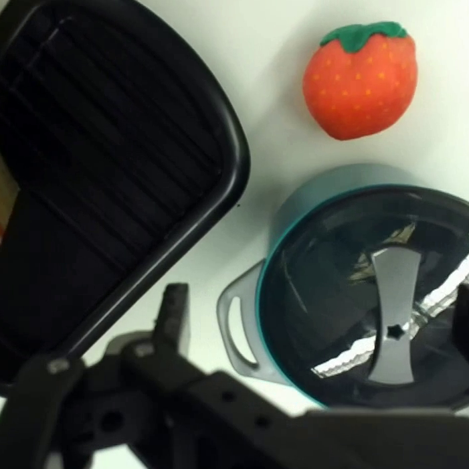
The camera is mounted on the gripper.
Query: If you stood in front of the camera looking at it, would the red fruit at pixel 360,77 be on your left?
Result: Yes.
Query: Which side edge, left or right, could the black tray at pixel 113,123 reach only after the longer sideways trip?
Result: Right.
